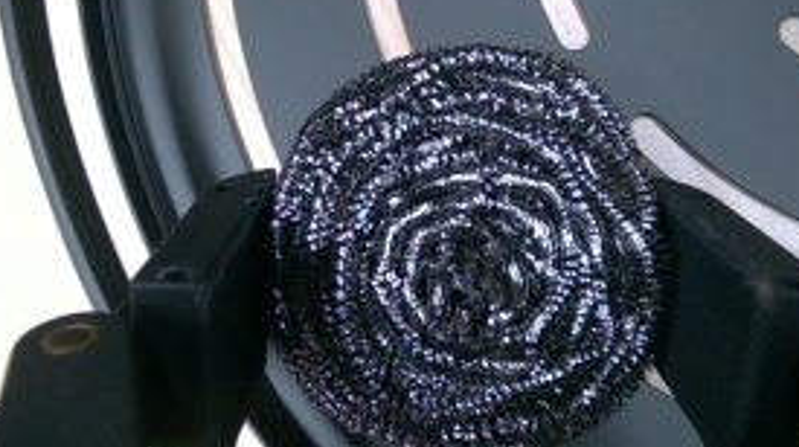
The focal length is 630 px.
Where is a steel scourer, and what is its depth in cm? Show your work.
Pixel: (469, 268)
Edges: (277, 256), (666, 256)
Apparent size = 666 - 277 = 389 px
Real size ≈ 4.4 cm
Depth = focal length · real size / apparent size = 630 · 4.4 / 389 = 7.1 cm
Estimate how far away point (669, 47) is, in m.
0.144
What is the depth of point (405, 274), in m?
0.068
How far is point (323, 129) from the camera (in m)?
0.074
